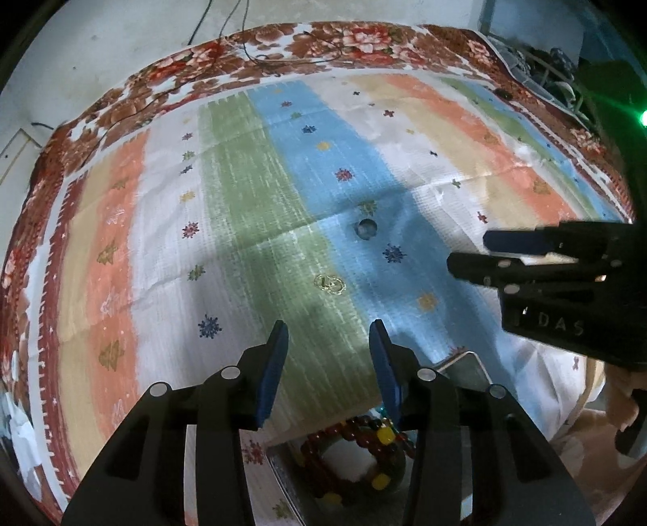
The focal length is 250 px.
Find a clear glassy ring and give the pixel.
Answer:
[366, 228]

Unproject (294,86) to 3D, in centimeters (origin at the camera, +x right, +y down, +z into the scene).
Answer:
(-7.0, -37.7, 41.8)

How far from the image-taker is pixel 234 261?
231 millimetres

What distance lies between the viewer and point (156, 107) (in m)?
0.414

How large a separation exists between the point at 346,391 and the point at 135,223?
319mm

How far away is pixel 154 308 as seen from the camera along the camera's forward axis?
0.204 meters

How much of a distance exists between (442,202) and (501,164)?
0.190 metres

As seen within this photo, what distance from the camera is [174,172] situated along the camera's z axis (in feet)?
0.970

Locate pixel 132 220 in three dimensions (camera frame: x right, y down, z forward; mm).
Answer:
(-262, -62, 254)

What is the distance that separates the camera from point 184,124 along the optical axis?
1.182 feet

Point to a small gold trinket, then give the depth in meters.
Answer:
(330, 283), 0.224 meters

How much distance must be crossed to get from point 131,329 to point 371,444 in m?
0.249

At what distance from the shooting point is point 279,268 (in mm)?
229

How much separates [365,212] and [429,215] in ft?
0.244

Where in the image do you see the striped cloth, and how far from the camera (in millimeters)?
[242, 202], 266 millimeters

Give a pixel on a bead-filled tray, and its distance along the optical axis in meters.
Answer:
(465, 364), 0.132 meters

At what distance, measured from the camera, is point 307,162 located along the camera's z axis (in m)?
0.295

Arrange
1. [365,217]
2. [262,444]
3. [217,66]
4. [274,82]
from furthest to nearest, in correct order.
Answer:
[217,66] > [274,82] > [365,217] > [262,444]

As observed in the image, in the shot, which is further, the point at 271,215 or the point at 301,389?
the point at 271,215

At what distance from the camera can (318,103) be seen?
0.377m

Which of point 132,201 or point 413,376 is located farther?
point 132,201
